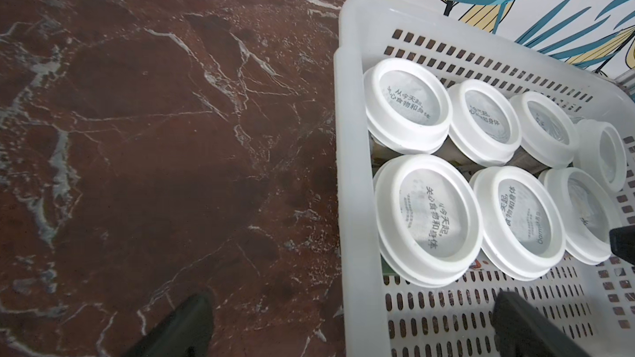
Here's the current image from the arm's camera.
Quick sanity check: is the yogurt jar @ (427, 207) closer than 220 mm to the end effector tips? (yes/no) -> yes
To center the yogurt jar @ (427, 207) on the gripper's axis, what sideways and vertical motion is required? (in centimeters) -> To line the gripper up with the yogurt jar @ (427, 207) in its own frame, it should move 4.6 cm to the right and 2.9 cm down.
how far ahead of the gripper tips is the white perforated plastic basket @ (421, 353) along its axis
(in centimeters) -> It's 5.9 cm.
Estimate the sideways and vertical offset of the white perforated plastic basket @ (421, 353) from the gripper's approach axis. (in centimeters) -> Shift 4.9 cm to the right and 13.3 cm down.
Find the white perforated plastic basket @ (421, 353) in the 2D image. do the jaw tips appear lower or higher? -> In the 2D image, the jaw tips appear higher than the white perforated plastic basket @ (421, 353).
